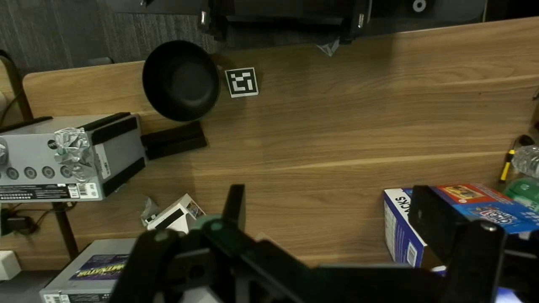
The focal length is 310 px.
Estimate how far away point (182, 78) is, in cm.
73.7
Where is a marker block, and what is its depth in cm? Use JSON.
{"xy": [242, 82], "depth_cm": 72.1}
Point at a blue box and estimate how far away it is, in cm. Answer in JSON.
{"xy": [406, 235], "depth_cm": 65.9}
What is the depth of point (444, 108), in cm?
71.8
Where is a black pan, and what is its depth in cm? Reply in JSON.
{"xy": [181, 80], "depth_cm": 73.8}
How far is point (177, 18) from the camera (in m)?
1.405
